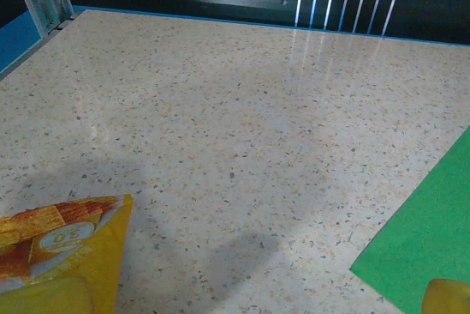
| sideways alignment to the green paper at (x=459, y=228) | Right by 12.7 cm |
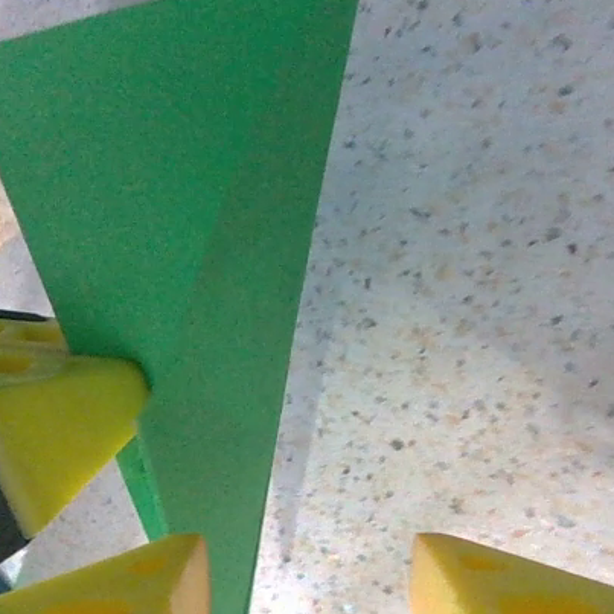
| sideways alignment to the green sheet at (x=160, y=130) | Left by 2.8 cm |
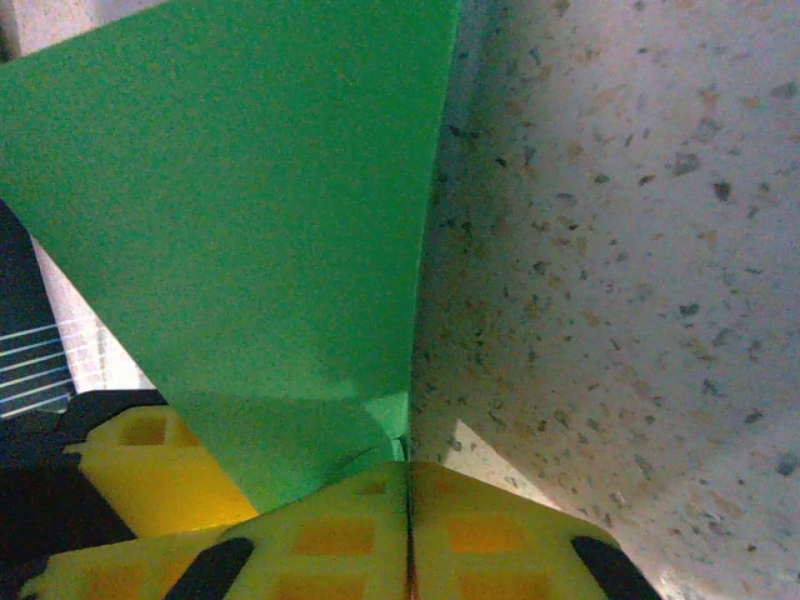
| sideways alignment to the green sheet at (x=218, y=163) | Left by 3.0 cm |
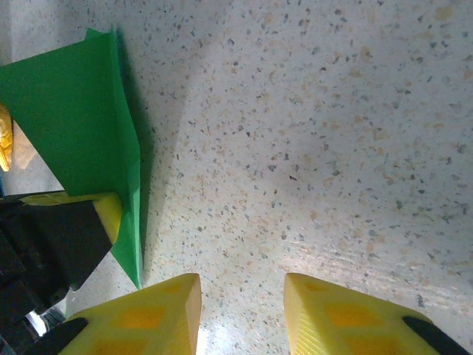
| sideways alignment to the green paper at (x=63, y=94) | Left by 11.7 cm |
